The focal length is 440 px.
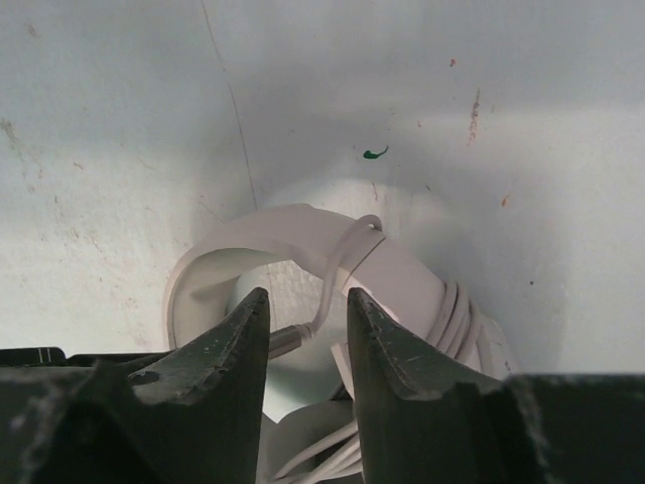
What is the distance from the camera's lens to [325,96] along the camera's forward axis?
0.203 meters

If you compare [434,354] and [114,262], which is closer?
[434,354]

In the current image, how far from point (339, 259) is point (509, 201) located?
88 mm

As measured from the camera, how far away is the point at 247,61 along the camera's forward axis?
206 mm

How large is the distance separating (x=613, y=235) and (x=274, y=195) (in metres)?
0.160

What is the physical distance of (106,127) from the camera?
0.248m

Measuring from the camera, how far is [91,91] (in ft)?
0.789

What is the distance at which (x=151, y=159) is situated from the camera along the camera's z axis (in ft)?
0.813

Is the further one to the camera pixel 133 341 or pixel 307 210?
pixel 133 341

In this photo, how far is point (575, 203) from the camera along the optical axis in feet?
0.623

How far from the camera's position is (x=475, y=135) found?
0.625 feet

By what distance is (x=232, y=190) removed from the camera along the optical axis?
9.46 inches

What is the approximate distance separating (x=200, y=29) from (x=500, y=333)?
20.8cm

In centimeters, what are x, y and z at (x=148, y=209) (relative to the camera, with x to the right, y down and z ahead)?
(-10.8, -2.0, 26.5)

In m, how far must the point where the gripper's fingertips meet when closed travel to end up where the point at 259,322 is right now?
0.034

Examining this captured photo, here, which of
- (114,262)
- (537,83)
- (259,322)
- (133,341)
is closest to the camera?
(259,322)

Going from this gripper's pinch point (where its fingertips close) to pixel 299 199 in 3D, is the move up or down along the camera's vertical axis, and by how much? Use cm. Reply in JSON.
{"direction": "up", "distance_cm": 4.1}

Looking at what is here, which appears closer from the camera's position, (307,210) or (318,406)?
(307,210)

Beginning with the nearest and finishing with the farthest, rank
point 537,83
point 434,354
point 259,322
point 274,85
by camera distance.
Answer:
point 434,354, point 259,322, point 537,83, point 274,85

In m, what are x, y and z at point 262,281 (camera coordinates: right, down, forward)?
(-0.036, 0.024, 0.261)

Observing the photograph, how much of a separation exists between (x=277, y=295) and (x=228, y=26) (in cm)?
14.8

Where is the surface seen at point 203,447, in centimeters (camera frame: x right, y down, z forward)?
(-1.7, 2.9, 6.1)

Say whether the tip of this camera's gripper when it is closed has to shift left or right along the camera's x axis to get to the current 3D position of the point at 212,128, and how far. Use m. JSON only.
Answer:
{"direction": "left", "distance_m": 0.053}

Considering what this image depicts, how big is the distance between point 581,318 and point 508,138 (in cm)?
9.6

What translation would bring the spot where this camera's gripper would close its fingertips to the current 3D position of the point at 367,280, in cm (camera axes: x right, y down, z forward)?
(2.2, -0.3, 1.5)

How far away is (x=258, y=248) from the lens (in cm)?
18.5

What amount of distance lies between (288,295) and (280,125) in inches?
3.96
